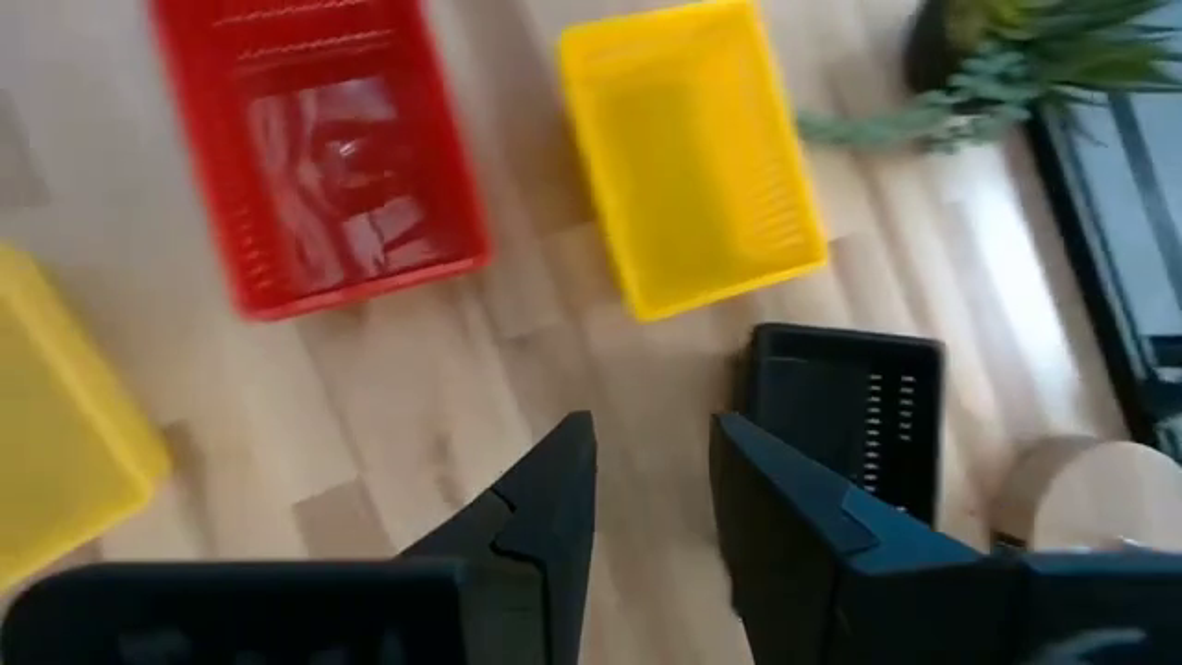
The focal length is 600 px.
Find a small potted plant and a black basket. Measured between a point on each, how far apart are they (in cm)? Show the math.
Small potted plant: at (1003, 56), depth ≈ 35.1 cm
Black basket: at (839, 390), depth ≈ 39.2 cm
Gap across the image ≈ 21.7 cm
Depth gap = 39.2 − 35.1 = 4.1 cm
Total distance = √(gap across the image² + depth gap²) = √(21.7² + 4.1²) = 22.1 cm
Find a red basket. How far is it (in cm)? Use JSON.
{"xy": [342, 204], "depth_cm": 33.7}
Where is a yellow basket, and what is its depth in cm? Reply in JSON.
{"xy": [675, 93], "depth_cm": 38.4}
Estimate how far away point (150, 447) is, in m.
0.300
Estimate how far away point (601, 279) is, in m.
0.369
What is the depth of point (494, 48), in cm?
36.5
